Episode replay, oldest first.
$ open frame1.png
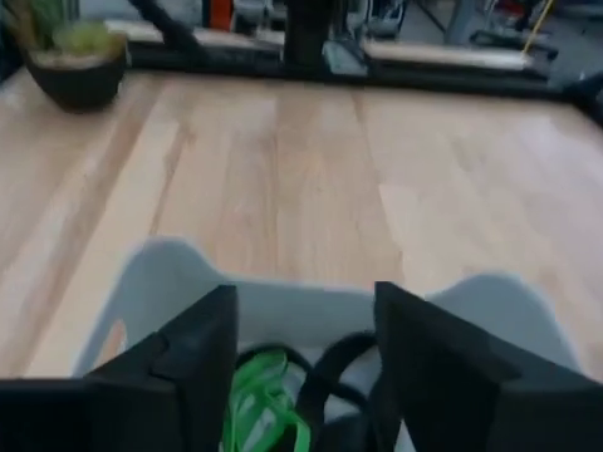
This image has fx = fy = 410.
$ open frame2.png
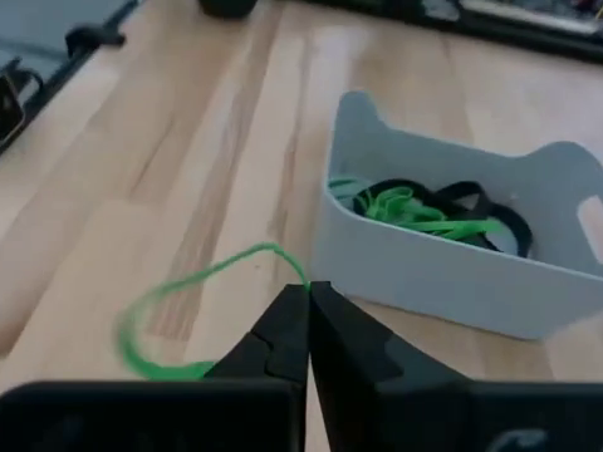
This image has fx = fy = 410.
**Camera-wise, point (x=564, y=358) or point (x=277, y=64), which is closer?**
Point (x=564, y=358)

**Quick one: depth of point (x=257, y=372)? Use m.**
0.060 meters

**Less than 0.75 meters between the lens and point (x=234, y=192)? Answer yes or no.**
Yes

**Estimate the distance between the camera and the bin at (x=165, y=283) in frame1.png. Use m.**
0.197 meters

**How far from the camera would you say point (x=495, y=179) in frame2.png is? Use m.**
0.344 meters

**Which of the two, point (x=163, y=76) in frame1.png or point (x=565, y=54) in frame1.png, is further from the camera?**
Point (x=565, y=54) in frame1.png

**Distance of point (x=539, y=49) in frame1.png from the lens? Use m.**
3.111 meters

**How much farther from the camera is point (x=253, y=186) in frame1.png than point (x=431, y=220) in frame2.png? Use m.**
0.065 meters

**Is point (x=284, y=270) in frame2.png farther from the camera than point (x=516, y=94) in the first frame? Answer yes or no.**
No

